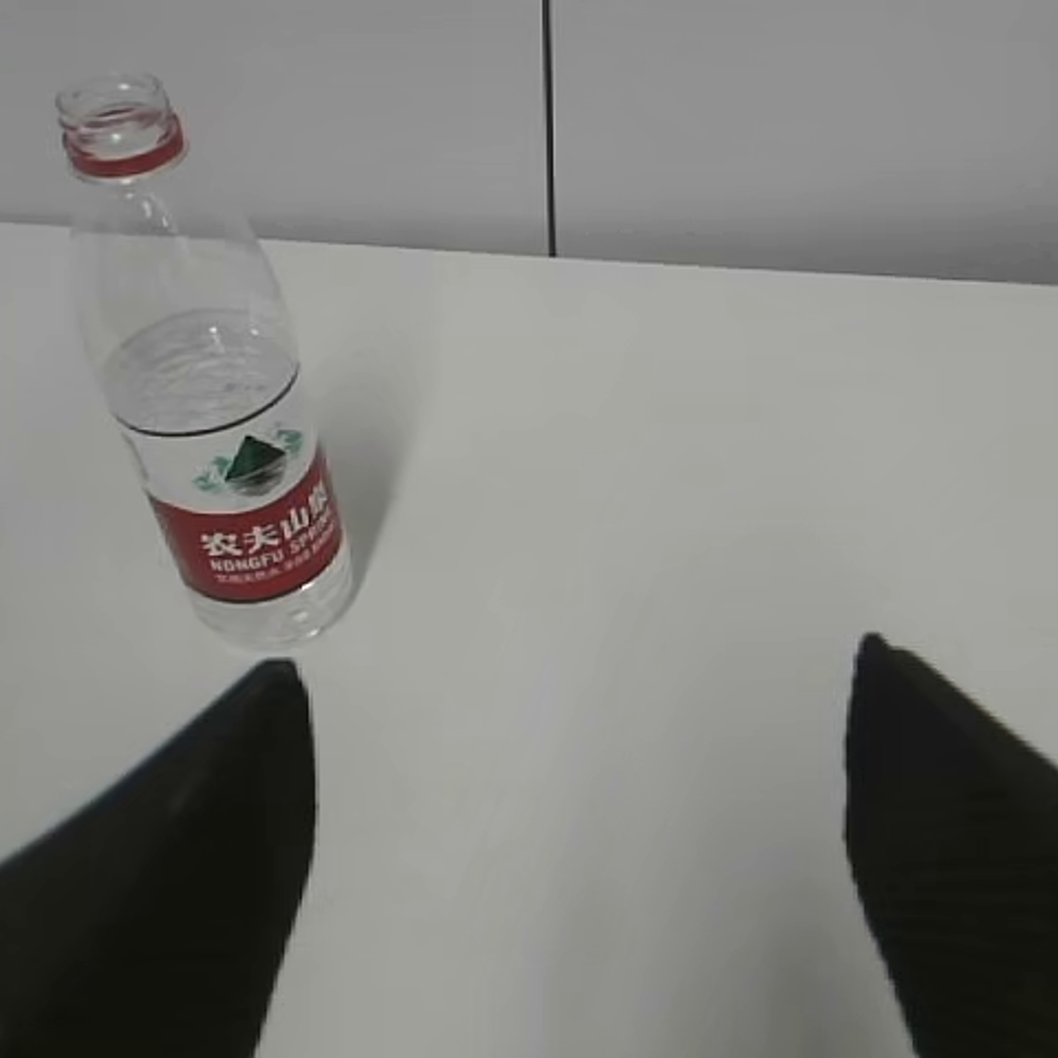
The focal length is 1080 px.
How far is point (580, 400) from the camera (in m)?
0.550
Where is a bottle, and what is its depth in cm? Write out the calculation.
Pixel: (212, 397)
Endpoints: (104, 394), (292, 332)
Apparent size = √((292 − 104)² + (394 − 332)²) = 198 px
Actual size ≈ 6.2 cm
Depth = focal length × actual size ÷ apparent size = 1080 × 6.2 ÷ 198 = 33.8 cm
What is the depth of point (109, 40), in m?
0.587
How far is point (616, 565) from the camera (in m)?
0.476
